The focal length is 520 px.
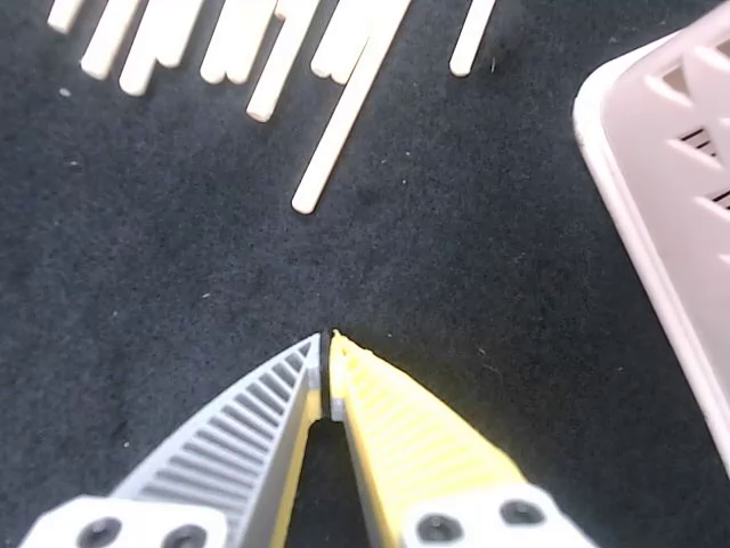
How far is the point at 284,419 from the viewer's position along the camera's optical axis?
0.333 feet

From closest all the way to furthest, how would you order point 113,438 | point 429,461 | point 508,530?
point 508,530, point 429,461, point 113,438

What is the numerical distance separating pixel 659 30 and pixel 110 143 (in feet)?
0.578

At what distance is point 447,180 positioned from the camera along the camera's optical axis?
0.159 m

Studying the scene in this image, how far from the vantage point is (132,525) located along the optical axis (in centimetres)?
6.8

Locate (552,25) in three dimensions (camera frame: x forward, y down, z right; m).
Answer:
(0.163, -0.076, 0.063)

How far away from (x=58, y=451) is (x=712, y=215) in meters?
0.186

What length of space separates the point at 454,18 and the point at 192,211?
100 mm

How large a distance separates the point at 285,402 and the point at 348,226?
0.207 feet

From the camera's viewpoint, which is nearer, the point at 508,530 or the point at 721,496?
the point at 508,530

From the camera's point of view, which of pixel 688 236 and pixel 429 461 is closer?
pixel 429 461

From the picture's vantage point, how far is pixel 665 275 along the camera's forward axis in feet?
0.530

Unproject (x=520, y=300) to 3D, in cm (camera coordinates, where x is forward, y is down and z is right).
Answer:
(16.0, 1.0, 5.2)

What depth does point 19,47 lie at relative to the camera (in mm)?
146

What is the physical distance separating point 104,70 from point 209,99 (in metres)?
0.030

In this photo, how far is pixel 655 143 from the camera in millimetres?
144

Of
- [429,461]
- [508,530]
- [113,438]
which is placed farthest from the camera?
[113,438]

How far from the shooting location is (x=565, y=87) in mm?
165

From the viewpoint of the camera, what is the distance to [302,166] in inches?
6.09

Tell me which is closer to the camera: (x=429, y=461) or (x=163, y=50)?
(x=429, y=461)

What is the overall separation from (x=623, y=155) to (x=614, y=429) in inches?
3.32

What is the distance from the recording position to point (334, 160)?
0.154m

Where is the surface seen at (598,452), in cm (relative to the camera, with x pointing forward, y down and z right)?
(16.0, 5.7, 7.6)
